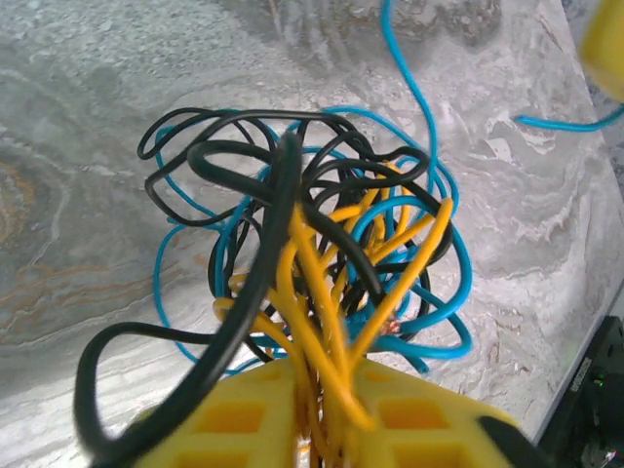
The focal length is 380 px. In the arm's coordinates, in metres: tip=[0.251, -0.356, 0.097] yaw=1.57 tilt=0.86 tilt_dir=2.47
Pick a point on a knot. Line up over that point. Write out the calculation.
Knot: at (322, 223)
Where the gripper would land: (210, 350)
Offset right in the image ≈ -0.015 m (measured parallel to the ground, though from here the point appears right of the landing spot)
Offset up in the image ≈ 0.032 m
Image right, in the arm's axes = (cos(yaw), sin(yaw)) = (cos(1.57), sin(1.57)) = (0.001, 1.000)
Image up, in the arm's axes = (-sin(yaw), cos(yaw)) = (-1.000, 0.001)
Move = offset right × image right + offset up × image up = -0.015 × (0.001, 1.000) + 0.032 × (-1.000, 0.001) = (-0.032, -0.015) m
Target = tip + move = (0.251, -0.356) + (-0.032, -0.015) = (0.219, -0.371) m
Distance to move = √((-0.032)² + (-0.015)²) = 0.035 m
Already lined up (within 0.02 m)? 0.035 ≥ 0.02, so no
